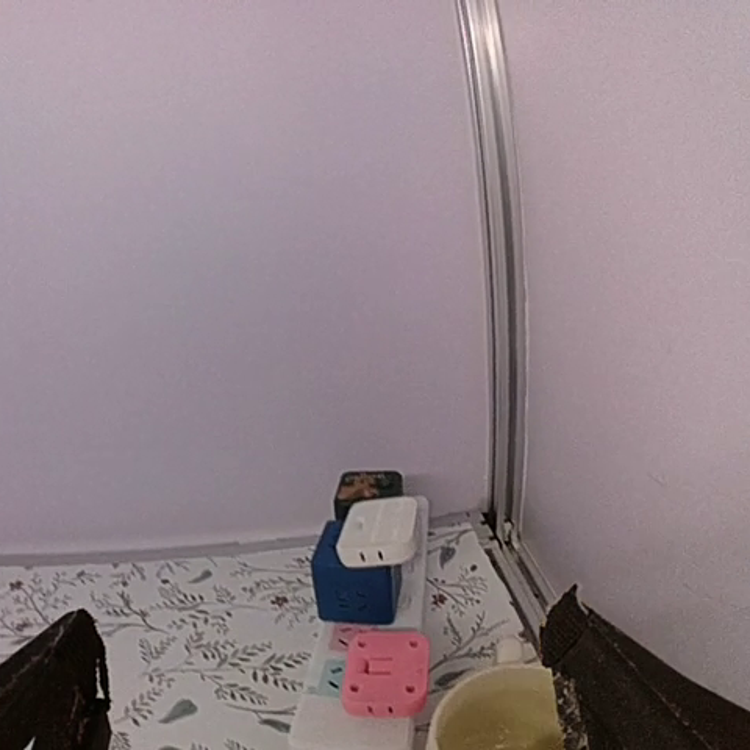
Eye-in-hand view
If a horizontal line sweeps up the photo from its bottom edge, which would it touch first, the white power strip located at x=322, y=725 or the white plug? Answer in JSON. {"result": "the white power strip"}
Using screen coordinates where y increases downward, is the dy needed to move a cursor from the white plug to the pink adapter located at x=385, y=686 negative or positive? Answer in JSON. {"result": "positive"}
